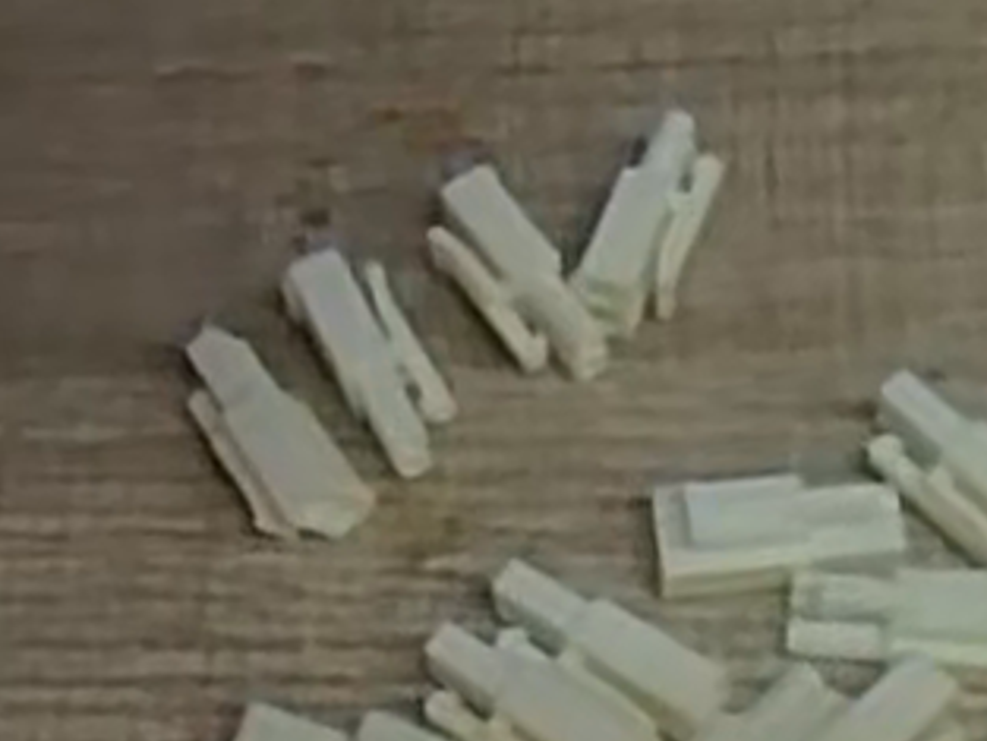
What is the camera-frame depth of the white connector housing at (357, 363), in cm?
25.5
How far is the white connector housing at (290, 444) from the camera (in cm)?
25.3
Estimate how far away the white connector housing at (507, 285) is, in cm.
25.8
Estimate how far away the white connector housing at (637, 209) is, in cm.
26.1
